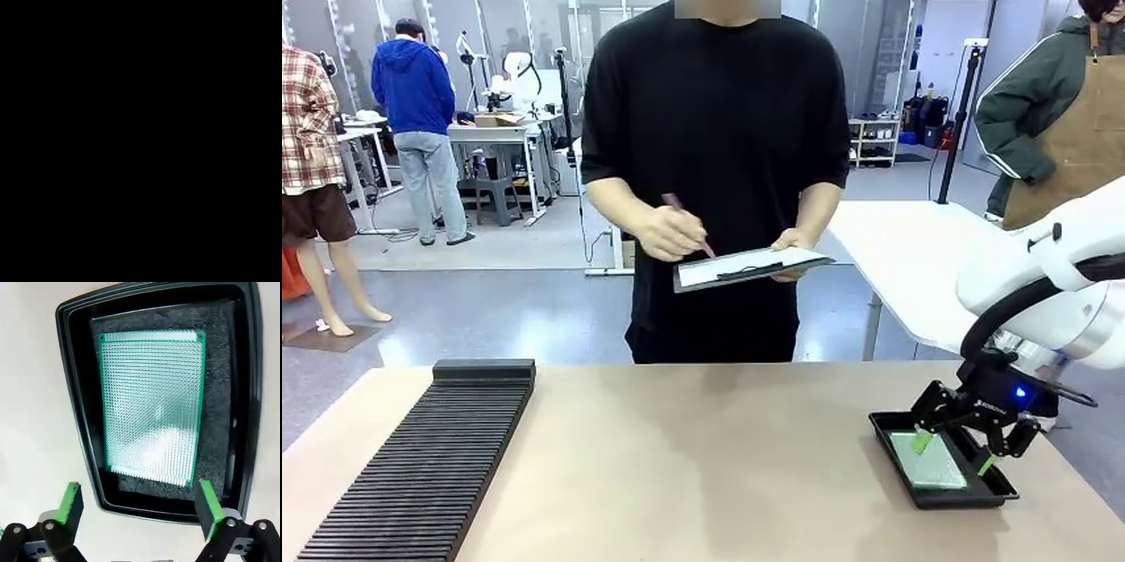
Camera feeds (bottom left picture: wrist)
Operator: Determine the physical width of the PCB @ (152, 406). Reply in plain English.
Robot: Approximately 0.079 m.
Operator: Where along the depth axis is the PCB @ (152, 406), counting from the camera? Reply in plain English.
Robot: 0.161 m from the camera.
